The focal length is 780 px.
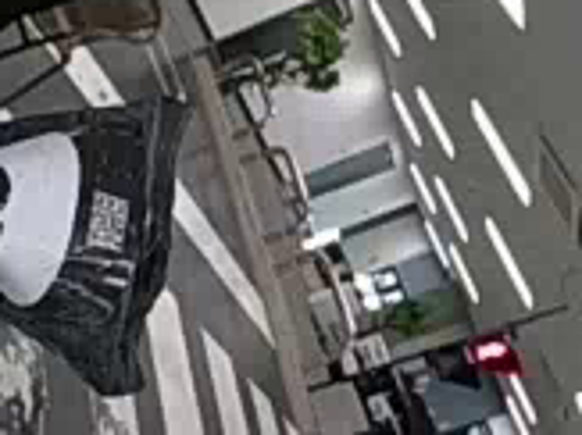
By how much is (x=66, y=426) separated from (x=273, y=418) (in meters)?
3.511

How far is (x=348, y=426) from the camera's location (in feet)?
22.718

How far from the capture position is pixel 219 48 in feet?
25.830

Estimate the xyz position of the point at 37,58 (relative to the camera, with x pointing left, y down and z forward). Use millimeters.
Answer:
(1200, -751, 3546)

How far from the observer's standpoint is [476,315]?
8.025 m

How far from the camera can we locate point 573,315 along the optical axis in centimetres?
622.4

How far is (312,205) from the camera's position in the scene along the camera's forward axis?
8.280 meters

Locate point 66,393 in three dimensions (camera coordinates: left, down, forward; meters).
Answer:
(0.771, 0.603, 2.591)

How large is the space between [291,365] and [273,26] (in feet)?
11.082

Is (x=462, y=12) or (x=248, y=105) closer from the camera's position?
(x=462, y=12)

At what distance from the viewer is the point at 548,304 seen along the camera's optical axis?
6.792m

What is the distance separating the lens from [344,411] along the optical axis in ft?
22.813

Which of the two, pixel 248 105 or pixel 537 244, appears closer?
pixel 537 244

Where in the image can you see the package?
[116, 247]

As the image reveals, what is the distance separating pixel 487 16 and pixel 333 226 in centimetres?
310.2

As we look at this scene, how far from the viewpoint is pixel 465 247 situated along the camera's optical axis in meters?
7.918

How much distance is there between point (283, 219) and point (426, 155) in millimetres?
1590
